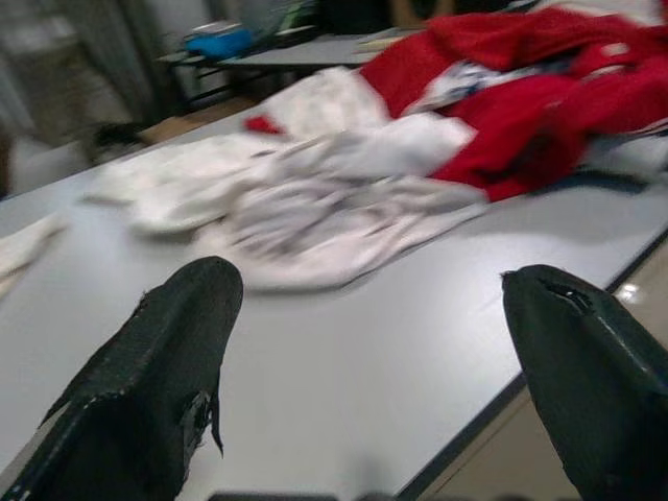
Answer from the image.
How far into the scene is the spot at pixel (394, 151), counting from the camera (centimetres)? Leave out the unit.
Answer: 35.1
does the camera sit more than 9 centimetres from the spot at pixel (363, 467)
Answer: yes
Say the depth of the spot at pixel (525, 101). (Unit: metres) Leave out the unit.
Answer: 0.340
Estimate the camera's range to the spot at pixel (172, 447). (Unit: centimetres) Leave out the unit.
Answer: 6.8
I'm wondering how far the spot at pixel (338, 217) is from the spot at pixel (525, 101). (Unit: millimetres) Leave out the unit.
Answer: 178
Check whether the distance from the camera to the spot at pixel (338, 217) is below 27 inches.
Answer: yes
